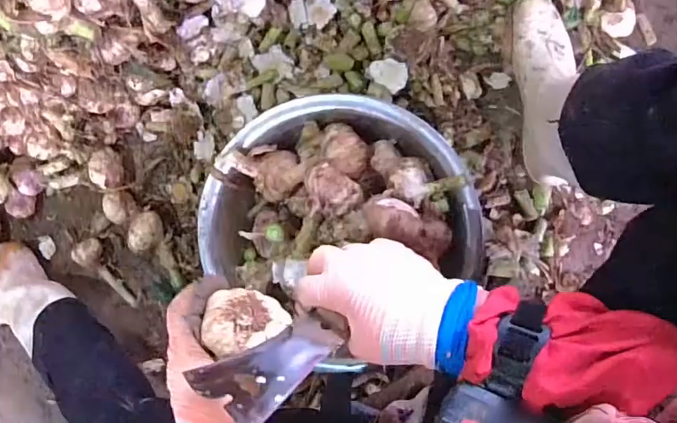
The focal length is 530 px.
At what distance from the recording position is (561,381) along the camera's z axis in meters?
0.294

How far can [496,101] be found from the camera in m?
0.661

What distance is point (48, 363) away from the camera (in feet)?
2.094

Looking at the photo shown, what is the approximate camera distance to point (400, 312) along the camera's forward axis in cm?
34.8

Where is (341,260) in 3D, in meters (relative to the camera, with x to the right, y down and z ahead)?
(0.002, 0.036, 0.394)

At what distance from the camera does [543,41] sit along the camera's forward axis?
581mm

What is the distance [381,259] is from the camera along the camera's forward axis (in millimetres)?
397

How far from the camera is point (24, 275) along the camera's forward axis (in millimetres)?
770

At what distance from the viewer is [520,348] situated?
0.321 meters

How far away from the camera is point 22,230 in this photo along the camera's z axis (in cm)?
82.8

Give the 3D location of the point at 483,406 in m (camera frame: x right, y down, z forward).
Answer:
(0.095, 0.129, 0.321)
